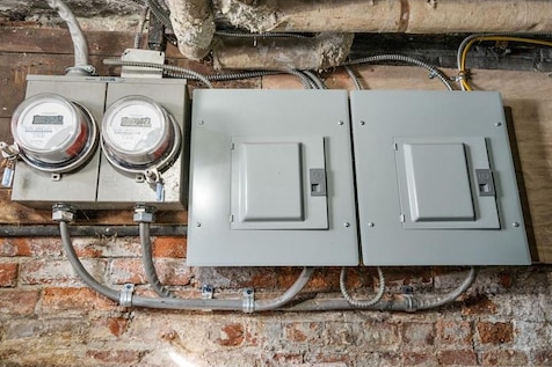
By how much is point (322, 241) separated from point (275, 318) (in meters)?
0.28

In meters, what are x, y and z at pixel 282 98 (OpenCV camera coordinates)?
(0.02, -0.21, 1.10)

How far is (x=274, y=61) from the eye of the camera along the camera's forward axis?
1.23m

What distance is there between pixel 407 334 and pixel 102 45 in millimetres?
1177

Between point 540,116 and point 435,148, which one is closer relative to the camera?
point 435,148

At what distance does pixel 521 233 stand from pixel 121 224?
3.22ft

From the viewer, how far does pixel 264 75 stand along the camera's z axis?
1.28m

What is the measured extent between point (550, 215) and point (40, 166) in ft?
4.35

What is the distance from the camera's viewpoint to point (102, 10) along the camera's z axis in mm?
1310

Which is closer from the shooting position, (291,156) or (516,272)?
(291,156)

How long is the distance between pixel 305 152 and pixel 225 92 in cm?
26

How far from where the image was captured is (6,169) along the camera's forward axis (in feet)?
3.26

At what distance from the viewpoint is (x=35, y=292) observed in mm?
1124

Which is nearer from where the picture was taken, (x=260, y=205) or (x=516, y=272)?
(x=260, y=205)

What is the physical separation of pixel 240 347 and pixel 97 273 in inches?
16.5

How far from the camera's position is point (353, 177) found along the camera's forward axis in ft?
3.48

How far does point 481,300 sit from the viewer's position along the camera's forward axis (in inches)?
48.0

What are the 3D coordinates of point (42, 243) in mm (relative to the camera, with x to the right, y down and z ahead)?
(-623, 160, 1150)

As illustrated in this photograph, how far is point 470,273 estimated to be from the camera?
114 cm

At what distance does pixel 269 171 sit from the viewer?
1.01m

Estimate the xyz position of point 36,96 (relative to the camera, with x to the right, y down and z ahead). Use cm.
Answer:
(-55, -20, 99)
